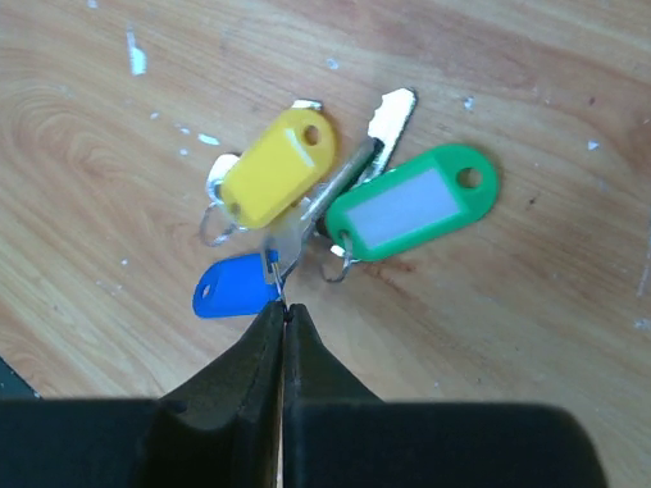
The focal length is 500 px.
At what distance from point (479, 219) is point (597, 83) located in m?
0.04

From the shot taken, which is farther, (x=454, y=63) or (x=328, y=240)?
(x=328, y=240)

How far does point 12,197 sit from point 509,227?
0.24 meters

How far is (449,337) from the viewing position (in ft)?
0.48

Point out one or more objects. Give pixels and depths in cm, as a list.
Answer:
- yellow-tagged key (273,167): 15.1 cm
- green-tagged key (412,203): 13.1 cm
- blue-tagged key (232,287): 16.9 cm

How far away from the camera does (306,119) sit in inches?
5.69

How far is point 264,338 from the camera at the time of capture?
0.361ft

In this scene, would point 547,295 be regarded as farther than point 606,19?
Yes

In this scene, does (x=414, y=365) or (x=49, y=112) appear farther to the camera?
(x=49, y=112)

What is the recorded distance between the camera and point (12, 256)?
26.8 cm

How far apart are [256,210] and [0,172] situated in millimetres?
173

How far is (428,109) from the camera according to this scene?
5.11 inches

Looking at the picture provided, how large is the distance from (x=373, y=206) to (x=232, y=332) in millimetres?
87

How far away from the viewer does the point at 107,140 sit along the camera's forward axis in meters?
0.20

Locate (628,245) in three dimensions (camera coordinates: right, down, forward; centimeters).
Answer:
(6.9, 0.0, 11.6)

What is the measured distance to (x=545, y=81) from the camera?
115mm

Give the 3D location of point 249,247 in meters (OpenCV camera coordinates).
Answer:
(-0.027, 0.001, 0.175)

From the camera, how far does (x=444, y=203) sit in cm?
12.7
